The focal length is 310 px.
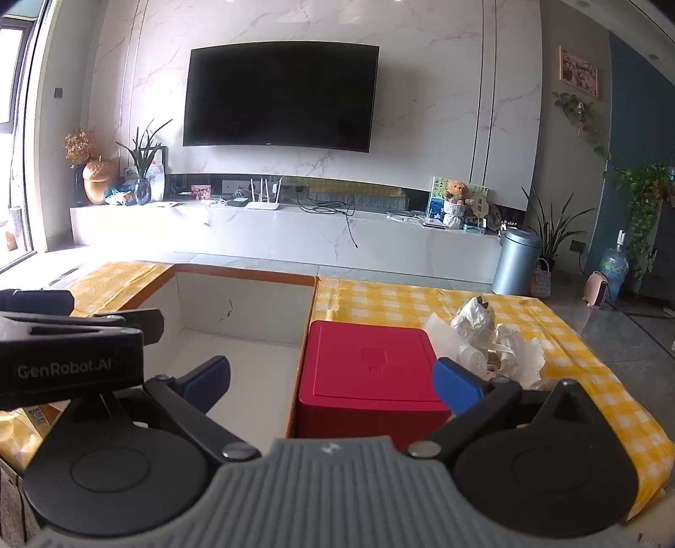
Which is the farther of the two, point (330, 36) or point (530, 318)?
point (330, 36)

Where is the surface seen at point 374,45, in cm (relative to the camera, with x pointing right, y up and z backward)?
(23.7, 137.0, -143.0)

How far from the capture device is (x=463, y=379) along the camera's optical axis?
0.344 ft

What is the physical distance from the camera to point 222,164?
1.880 m

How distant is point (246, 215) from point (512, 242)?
1516 millimetres

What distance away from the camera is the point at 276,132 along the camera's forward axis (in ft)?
5.521

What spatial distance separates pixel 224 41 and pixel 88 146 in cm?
123.7

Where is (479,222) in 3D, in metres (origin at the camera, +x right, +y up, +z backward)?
(0.918, 0.386, -1.817)

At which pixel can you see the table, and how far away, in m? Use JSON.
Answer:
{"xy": [591, 380], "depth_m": 0.390}

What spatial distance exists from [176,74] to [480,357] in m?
2.336

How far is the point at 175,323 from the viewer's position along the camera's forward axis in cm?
42.0

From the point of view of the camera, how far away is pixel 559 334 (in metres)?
0.527

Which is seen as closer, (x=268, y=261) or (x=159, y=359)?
(x=159, y=359)

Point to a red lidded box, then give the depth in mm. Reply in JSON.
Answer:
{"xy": [371, 367], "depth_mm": 250}

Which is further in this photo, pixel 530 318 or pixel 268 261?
pixel 268 261

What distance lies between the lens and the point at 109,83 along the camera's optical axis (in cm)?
160.2

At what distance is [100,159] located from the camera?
1711mm

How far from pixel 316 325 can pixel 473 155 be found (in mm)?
1922

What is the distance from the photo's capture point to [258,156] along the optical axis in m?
1.849
